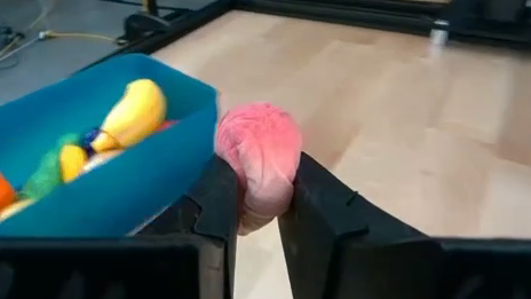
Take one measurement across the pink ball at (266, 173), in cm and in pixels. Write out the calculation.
Actual size ≈ 2.8 cm
Edge pixels: (247, 104), (279, 215)
Size in pixels = √((279 − 247)² + (215 − 104)²) = 116 px
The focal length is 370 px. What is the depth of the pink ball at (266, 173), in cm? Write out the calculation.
Distance = focal length × actual size / size in pixels = 370 × 2.8 / 116 = 8.9 cm
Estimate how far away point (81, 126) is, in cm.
32.8
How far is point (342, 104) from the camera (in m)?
0.346
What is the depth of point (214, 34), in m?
0.531
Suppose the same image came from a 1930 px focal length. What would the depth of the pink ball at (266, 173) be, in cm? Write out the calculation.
Distance = focal length × actual size / size in pixels = 1930 × 2.8 / 116 = 46.6 cm
